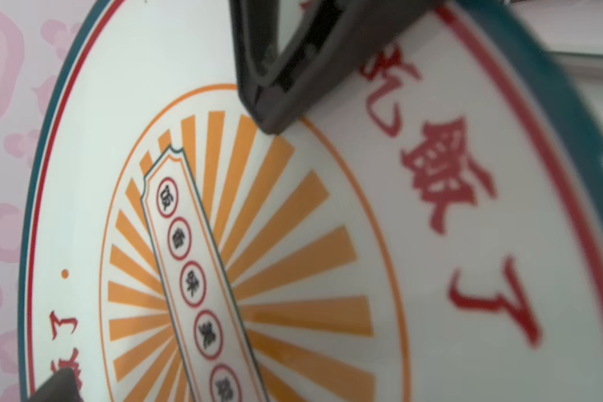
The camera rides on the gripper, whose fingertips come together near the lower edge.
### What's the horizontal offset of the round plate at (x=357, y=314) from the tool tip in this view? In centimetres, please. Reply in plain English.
In the left-right direction, the round plate at (x=357, y=314) is displaced from the claw by 3 centimetres right.

